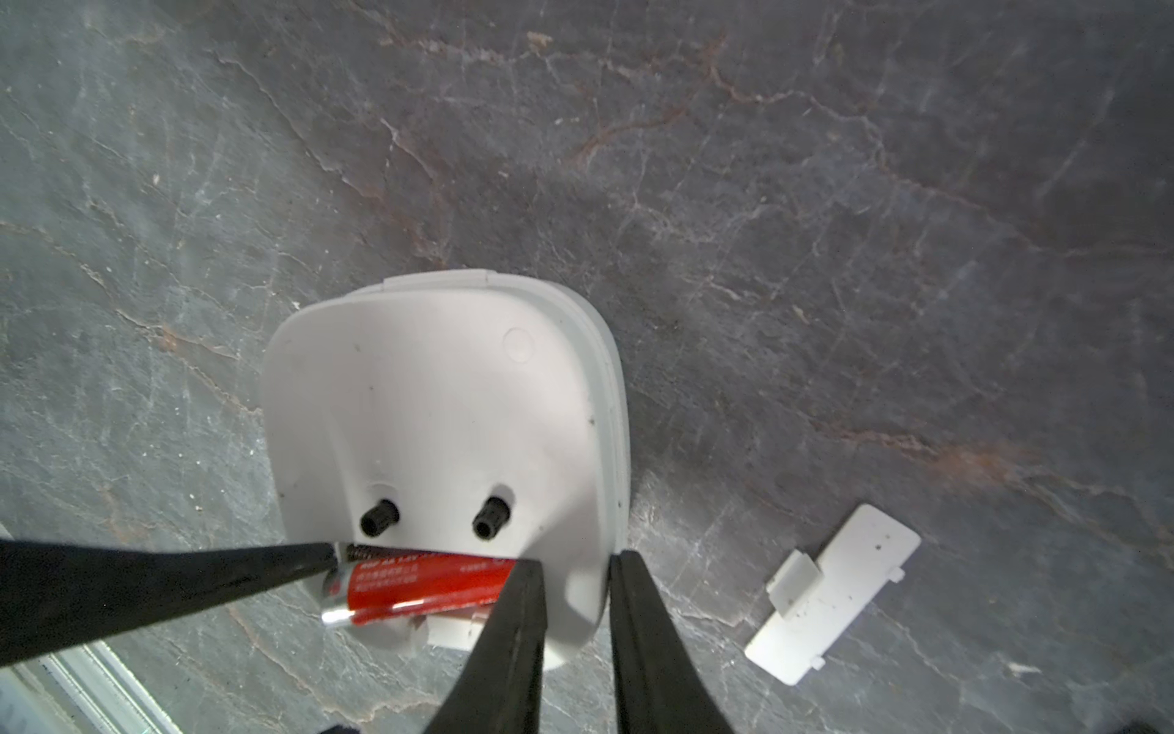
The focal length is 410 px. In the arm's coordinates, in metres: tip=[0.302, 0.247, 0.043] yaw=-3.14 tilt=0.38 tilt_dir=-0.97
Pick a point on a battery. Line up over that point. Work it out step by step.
Battery: at (417, 582)
Going straight down, the gripper lands at: (580, 589)
Error right in the picture ≈ -0.037 m
Error up in the picture ≈ 0.002 m
Picture right, in the arm's axes = (cos(yaw), sin(yaw)) = (cos(-3.14), sin(-3.14)) = (-1.000, -0.002)
Picture up, in the arm's axes = (-sin(yaw), cos(yaw)) = (0.002, -1.000)
Move = error right × picture right + error up × picture up = -0.037 × (-1.000, -0.002) + 0.002 × (0.002, -1.000) = (0.037, -0.002) m
Goal = tip + move = (0.302, 0.247) + (0.037, -0.002) = (0.339, 0.245) m
Distance to move = √(0.037² + (-0.002)²) = 0.037 m
Lined up to begin with (within 0.02 m)? 0.037 ≥ 0.02, so no
